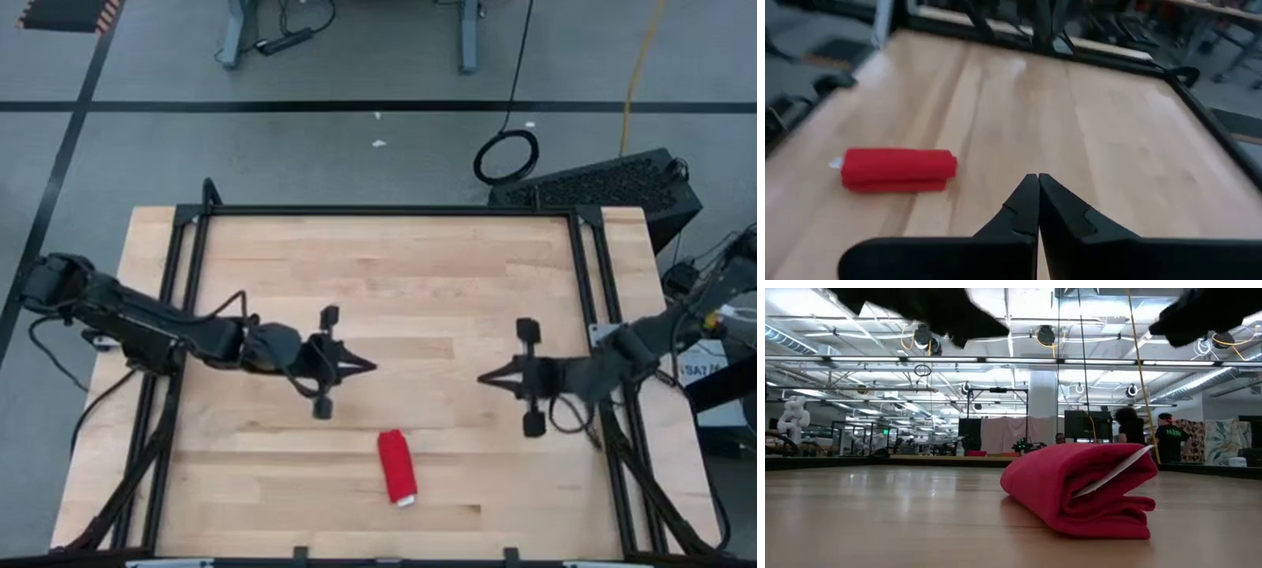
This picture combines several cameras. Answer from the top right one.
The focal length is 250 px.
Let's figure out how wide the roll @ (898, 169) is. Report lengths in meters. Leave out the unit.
0.051

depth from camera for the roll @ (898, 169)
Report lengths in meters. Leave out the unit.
0.285

